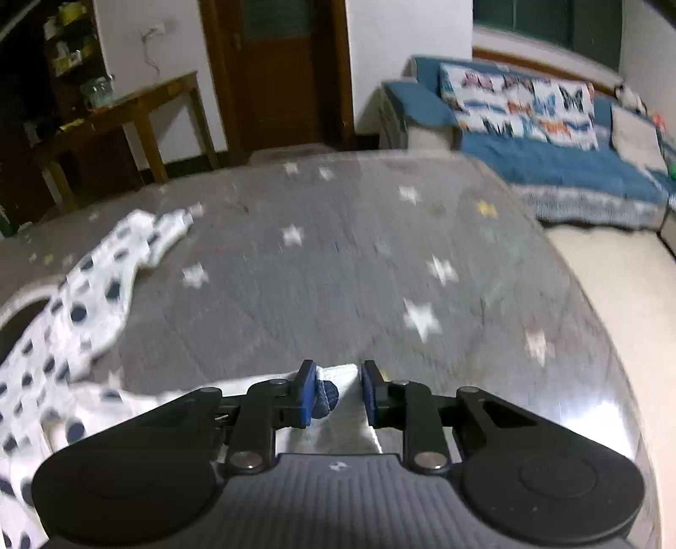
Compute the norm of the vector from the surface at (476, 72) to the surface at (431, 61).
It comes to 26.7 centimeters.

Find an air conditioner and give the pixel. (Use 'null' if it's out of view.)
null

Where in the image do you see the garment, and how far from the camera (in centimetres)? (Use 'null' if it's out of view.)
(85, 304), 24.2 centimeters

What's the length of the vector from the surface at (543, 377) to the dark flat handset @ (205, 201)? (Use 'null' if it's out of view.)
null

